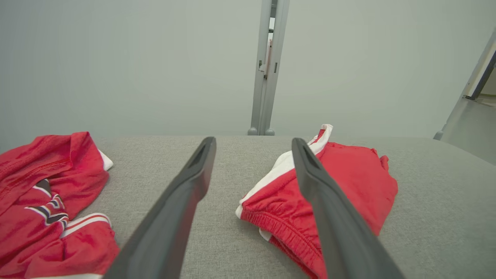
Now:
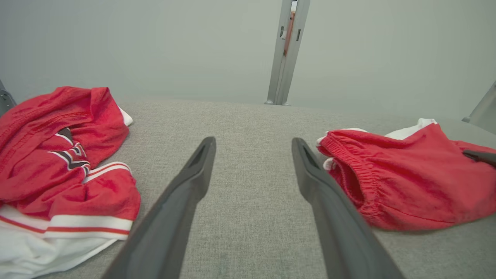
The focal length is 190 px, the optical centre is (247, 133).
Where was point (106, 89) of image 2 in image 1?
[86, 133]
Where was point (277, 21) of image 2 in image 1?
[255, 56]
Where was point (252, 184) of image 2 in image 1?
[232, 226]
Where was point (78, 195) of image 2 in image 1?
[55, 253]
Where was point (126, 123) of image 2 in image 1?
[106, 168]
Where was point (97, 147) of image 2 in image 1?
[76, 196]
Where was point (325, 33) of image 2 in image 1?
[299, 65]
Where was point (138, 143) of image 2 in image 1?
[119, 188]
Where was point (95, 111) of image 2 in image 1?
[74, 157]
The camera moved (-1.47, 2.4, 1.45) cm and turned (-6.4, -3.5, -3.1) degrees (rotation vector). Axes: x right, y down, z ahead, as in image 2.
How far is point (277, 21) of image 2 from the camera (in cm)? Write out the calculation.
Match in image 1: (255, 56)
Lens distortion: small
With the camera's turn undone = (255, 56) rotated by (6.4, 3.5, 3.1) degrees = (272, 30)
Shift in y = 30 - 21 = 9 px, too small to triangulate
Estimated depth: about 60.0 cm
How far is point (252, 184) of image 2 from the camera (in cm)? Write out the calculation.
Match in image 1: (232, 226)
Lens distortion: small
With the camera's turn undone = (232, 226) rotated by (6.4, 3.5, 3.1) degrees = (240, 200)
Shift in y = 200 - 184 = 16 px
Pixels from centre = 200 - 133 = 67 px
Depth = (focal length * move down - pixels from centre * move ahead) / shift = (190 * 2.4 - 67 * 1.45) / 16 = (456 - 97.15) / 16 = 358.85 / 16 = 22.4 cm
